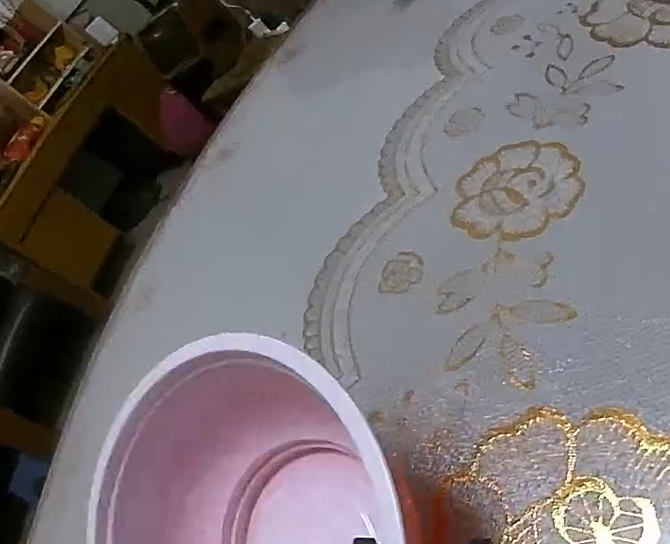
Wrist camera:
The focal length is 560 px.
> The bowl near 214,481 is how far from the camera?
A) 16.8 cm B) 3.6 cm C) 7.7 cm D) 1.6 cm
A)
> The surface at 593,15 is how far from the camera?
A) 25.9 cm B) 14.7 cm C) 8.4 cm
A)
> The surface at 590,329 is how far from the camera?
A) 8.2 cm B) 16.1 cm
B)
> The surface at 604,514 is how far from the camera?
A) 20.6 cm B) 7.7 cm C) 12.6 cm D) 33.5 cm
C)
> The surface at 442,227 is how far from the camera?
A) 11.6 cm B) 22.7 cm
B)
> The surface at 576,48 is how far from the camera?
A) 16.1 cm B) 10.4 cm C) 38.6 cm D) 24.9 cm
D)
